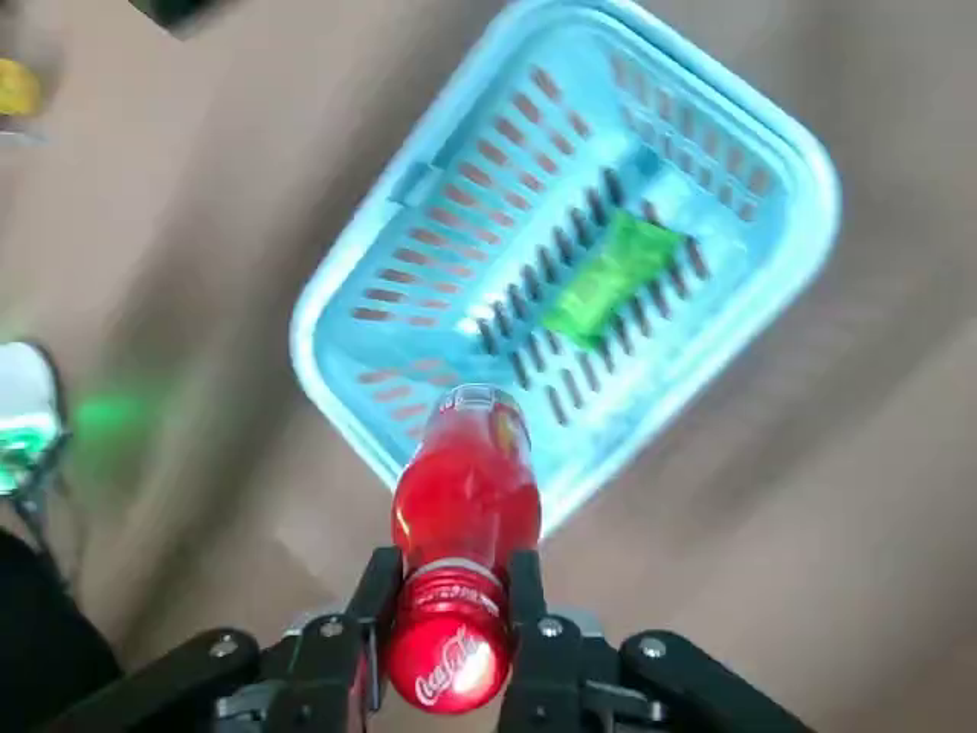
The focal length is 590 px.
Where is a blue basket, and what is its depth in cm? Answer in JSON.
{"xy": [582, 110], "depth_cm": 45.0}
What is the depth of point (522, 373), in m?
0.552
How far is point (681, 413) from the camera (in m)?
0.502
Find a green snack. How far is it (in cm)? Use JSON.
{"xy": [638, 248], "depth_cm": 47.5}
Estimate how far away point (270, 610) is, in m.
0.695
